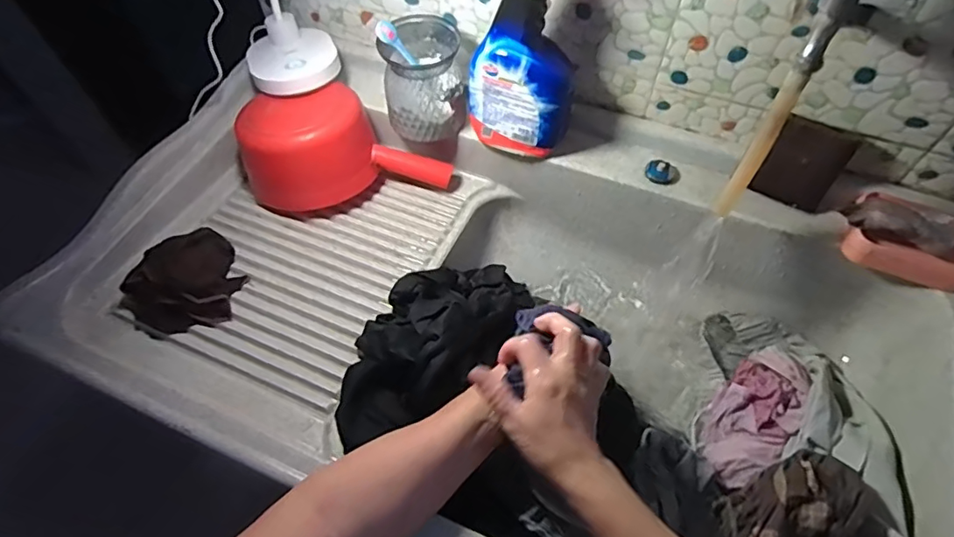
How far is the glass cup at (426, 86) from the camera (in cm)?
70.3
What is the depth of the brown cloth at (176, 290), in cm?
62.9
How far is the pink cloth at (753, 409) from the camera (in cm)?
64.8
